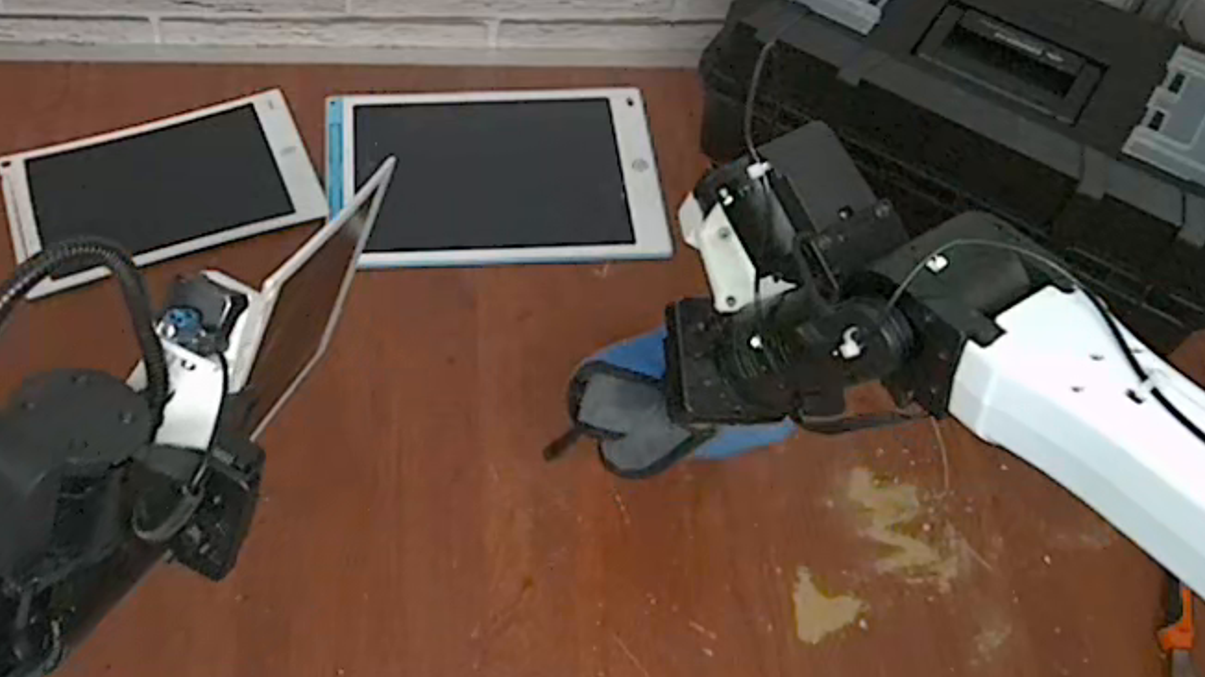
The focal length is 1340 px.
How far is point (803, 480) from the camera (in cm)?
97.3
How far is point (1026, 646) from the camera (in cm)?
89.7
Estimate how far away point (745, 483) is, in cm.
96.2
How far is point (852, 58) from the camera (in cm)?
100.0
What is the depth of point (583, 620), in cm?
90.4
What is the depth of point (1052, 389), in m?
0.526
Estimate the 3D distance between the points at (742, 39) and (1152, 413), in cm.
56.5
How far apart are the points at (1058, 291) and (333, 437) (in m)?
0.554
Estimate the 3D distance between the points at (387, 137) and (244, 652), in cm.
46.5
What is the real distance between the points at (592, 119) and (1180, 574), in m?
0.726
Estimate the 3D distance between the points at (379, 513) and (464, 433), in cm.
9.0
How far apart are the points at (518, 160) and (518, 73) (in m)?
0.125
